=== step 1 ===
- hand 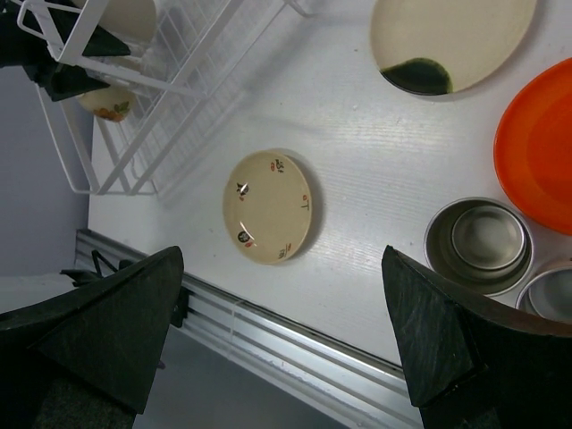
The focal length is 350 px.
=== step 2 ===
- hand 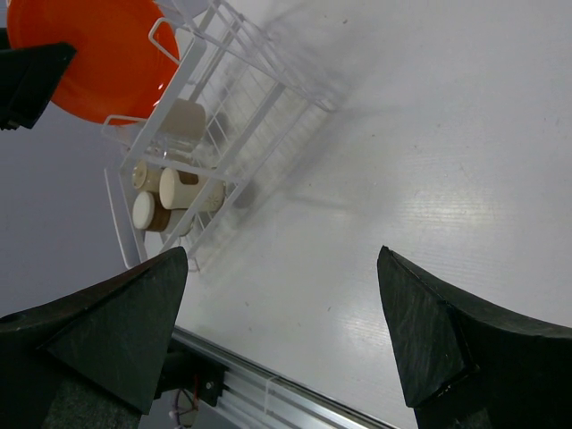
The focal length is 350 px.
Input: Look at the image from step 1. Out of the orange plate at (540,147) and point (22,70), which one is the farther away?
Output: Point (22,70).
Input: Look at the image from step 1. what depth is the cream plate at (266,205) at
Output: Approx. 0.483 m.
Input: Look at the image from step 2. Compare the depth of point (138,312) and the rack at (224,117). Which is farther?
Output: The rack at (224,117).
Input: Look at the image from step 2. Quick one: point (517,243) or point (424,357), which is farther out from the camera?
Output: Point (517,243).
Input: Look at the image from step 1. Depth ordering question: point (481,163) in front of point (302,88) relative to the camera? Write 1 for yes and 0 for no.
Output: 1
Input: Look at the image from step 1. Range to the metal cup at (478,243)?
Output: Approx. 0.341 m.
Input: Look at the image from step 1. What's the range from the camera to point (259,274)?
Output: Approx. 0.501 m.
